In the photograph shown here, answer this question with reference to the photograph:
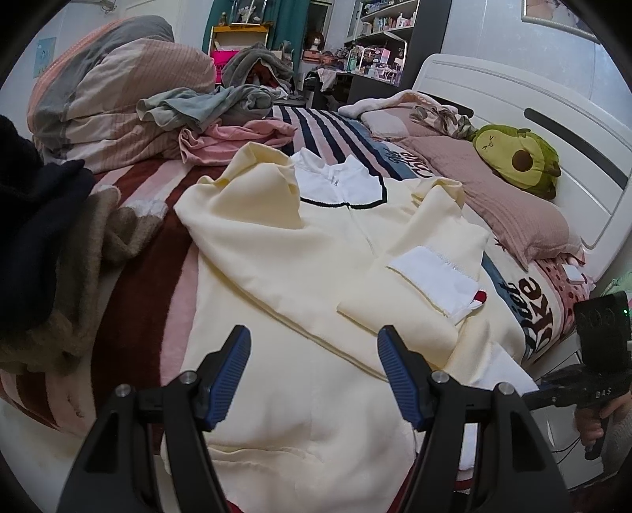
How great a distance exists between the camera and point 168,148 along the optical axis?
16.15 inches

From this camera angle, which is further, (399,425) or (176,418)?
(399,425)

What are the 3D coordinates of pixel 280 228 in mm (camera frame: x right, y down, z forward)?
(-36, -41, 256)

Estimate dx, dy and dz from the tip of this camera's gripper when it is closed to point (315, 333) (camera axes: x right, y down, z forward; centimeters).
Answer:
(0.1, 1.9, 6.0)

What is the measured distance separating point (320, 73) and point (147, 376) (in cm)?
223.5

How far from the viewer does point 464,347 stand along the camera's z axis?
0.196 meters

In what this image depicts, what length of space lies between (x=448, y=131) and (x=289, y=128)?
679mm

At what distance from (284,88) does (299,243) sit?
203.6cm

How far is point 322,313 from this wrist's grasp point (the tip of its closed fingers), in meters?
0.074

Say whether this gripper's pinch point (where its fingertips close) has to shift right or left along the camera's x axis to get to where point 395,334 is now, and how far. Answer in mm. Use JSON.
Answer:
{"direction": "right", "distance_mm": 38}

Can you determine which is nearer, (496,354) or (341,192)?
(496,354)

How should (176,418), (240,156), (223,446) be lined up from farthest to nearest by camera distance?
(240,156), (223,446), (176,418)

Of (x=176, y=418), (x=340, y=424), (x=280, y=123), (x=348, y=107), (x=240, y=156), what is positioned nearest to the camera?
(x=176, y=418)

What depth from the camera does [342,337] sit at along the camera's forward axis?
0.193 metres

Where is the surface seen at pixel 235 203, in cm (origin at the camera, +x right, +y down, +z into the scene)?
(-8.4, -6.8, 24.2)

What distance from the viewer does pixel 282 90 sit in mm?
1615

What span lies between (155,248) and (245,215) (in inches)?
4.53

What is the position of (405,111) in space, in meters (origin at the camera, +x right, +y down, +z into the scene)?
(0.416, -0.705, 0.882)

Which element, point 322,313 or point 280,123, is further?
point 280,123

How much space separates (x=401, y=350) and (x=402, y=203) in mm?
352

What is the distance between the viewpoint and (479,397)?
0.064 metres

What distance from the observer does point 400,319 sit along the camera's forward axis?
0.203 m

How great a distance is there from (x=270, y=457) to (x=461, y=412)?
14.4cm

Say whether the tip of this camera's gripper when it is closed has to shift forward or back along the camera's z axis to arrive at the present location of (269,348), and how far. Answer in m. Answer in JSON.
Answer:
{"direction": "forward", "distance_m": 0.051}

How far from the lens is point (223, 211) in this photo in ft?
0.789

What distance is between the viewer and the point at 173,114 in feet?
1.192

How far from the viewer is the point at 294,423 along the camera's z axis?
14.9 centimetres
